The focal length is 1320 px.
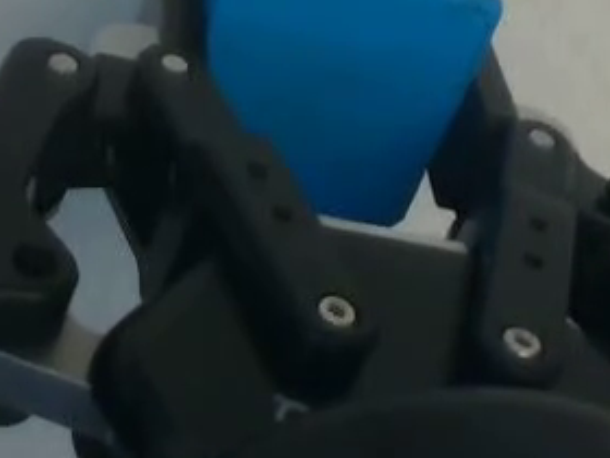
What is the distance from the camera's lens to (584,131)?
401 mm

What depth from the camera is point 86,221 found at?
1.311ft

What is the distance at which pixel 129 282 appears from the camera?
0.415 meters

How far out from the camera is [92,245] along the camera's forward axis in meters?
0.405

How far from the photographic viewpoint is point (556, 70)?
387 mm
